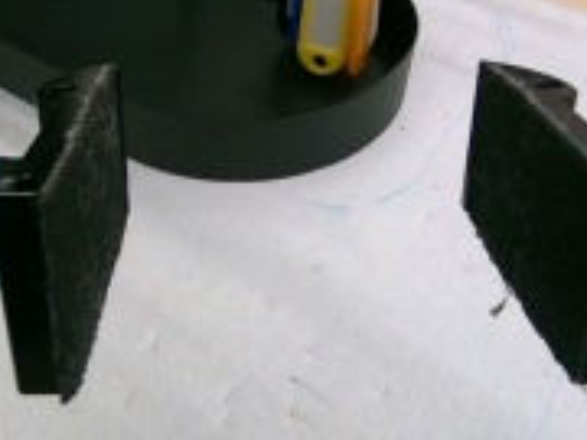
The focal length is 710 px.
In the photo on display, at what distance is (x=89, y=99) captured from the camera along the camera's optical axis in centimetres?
9.3

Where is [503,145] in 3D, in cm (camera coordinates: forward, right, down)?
(10.2, 2.9, -1.1)

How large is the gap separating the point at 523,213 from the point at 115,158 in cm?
5.9

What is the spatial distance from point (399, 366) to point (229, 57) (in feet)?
0.554

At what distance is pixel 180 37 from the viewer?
332 millimetres

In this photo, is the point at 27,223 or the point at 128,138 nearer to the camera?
the point at 27,223

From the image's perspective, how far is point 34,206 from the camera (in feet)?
0.241

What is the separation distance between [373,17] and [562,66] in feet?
0.331

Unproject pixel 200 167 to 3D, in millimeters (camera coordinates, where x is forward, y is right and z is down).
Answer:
(263, -35, -20)

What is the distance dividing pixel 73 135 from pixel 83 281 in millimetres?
19

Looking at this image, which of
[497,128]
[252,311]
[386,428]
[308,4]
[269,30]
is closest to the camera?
[497,128]

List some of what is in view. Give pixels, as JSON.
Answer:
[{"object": "tray", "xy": [203, 115]}]

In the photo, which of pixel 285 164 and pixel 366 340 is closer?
pixel 366 340

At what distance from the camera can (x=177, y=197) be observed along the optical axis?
261 mm

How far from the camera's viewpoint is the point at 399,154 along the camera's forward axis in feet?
0.932

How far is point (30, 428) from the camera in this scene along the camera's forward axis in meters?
0.196

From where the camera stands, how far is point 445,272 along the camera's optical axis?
9.61 inches

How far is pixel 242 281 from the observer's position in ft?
0.772
